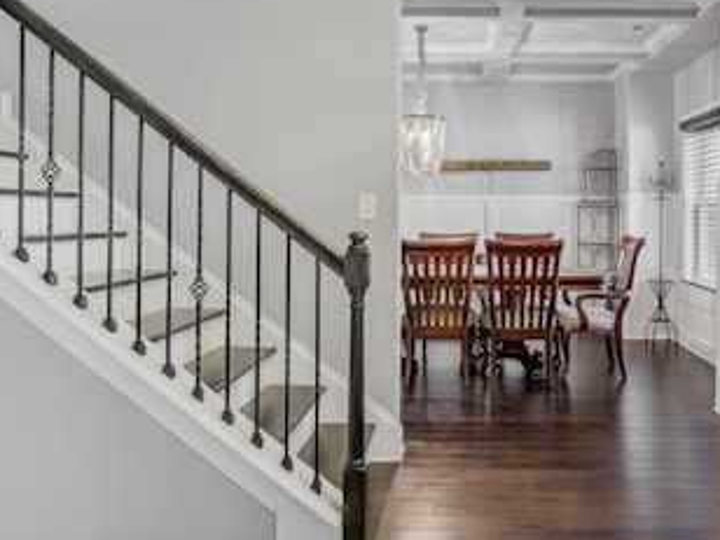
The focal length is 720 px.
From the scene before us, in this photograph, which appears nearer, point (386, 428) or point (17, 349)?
point (17, 349)

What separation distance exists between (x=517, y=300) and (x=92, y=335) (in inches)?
119

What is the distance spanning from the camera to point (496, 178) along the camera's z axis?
23.4 ft

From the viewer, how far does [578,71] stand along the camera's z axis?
672 centimetres

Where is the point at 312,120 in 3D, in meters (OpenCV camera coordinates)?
(-0.22, -0.73, 3.49)

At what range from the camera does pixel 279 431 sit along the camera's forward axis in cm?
263

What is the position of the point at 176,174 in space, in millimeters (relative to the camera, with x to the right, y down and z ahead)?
(-859, -474, 3591)

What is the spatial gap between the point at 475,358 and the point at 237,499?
3.35 metres

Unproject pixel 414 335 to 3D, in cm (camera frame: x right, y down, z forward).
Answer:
(38, 42, 479)

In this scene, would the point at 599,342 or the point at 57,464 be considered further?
the point at 599,342

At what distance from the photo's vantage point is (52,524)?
254cm

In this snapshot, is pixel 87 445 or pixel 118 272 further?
pixel 118 272

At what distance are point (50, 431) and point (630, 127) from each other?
565 centimetres

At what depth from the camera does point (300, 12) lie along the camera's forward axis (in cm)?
344

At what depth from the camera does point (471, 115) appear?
718 cm

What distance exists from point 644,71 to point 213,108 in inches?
179

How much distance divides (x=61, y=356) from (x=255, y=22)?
183 centimetres

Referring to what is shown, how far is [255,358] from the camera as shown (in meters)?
2.90

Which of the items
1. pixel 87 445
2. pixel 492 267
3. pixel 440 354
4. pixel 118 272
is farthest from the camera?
pixel 440 354

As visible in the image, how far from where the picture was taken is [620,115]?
675 cm

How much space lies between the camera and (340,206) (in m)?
3.50

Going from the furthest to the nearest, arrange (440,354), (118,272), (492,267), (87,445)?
1. (440,354)
2. (492,267)
3. (118,272)
4. (87,445)

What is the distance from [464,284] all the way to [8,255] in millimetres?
2821
